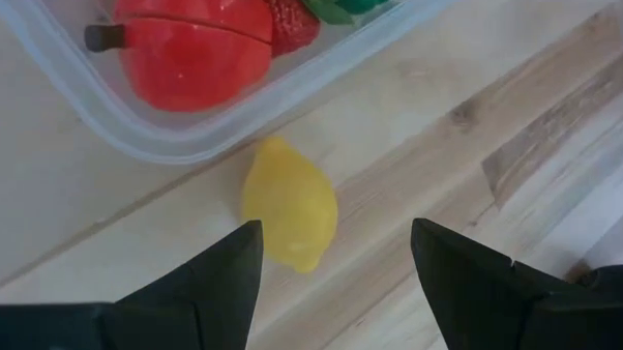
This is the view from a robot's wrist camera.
closest between the surface at column 361, row 5 and the surface at column 173, row 296 = surface at column 173, row 296
depth of the surface at column 264, row 49 (millimeters) = 128
line length the surface at column 361, row 5 to the surface at column 81, row 3 (millimeters) = 121
distance between the surface at column 173, row 296 and the surface at column 422, row 233 (millimeters) = 68
distance from camera to the surface at column 81, row 216 (millimeters) = 141
range the surface at column 264, row 49 to the surface at column 81, row 216 (millimeters) = 105
camera range to the surface at column 422, row 233 (millimeters) = 97
